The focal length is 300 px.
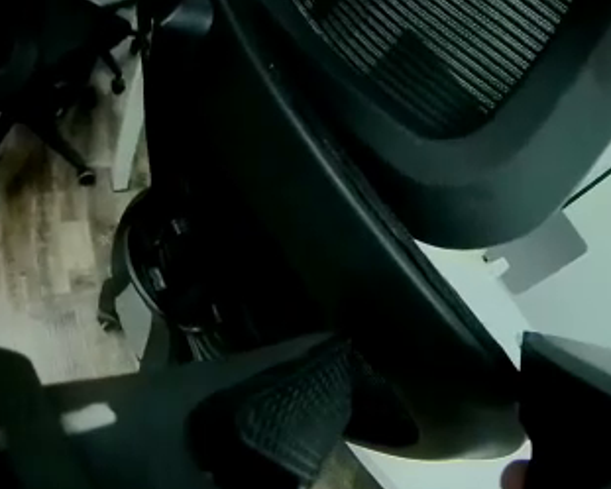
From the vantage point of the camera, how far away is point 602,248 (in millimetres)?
594

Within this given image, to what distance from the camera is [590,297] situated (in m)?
0.61

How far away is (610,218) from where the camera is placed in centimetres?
56.3

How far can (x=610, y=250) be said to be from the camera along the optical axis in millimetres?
578
